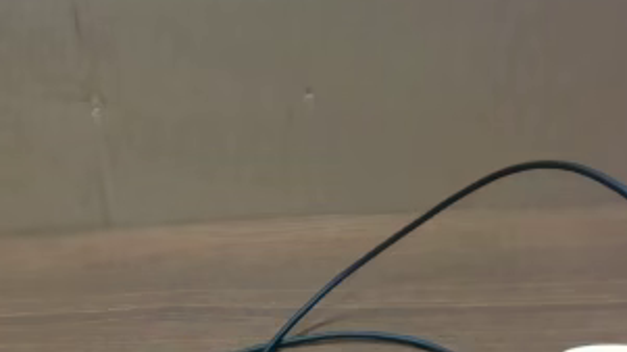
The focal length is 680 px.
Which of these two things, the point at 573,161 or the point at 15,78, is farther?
the point at 573,161

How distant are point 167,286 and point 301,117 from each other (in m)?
0.19

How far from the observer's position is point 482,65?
60.5 cm

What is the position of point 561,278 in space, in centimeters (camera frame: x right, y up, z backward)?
(17.6, -7.5, -51.8)

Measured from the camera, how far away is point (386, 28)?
591 millimetres

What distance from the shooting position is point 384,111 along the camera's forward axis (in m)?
0.61

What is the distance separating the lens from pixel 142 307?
49.3cm

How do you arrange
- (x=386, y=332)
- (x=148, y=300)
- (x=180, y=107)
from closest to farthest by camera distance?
(x=386, y=332) → (x=148, y=300) → (x=180, y=107)

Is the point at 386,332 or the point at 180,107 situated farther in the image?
the point at 180,107

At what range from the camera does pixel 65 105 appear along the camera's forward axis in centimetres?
59.8

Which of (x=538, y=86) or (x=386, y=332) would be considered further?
(x=538, y=86)

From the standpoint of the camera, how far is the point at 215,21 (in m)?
0.58

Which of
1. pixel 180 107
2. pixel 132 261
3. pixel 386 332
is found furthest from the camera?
pixel 180 107

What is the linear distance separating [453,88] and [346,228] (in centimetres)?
14.8

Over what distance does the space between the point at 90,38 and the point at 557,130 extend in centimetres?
41.1

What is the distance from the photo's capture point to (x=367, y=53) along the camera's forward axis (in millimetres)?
597

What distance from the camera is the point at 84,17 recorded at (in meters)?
0.57

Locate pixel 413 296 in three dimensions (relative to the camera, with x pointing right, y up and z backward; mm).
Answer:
(70, -88, -498)

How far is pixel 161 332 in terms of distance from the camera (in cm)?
46.1

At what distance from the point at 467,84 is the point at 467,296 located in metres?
0.20

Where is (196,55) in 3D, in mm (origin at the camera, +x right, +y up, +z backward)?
(-103, 104, -591)

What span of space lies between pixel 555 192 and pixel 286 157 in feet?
0.79

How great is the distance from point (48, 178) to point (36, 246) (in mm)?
67
